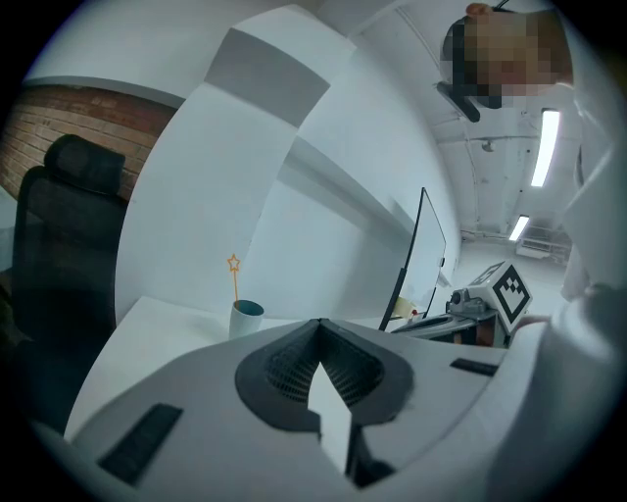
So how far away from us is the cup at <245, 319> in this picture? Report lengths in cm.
28.8 centimeters
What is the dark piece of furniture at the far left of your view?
It is a black office chair with a headrest.
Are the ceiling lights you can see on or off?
They are on.
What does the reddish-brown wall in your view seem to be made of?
It seems to be made of brick.
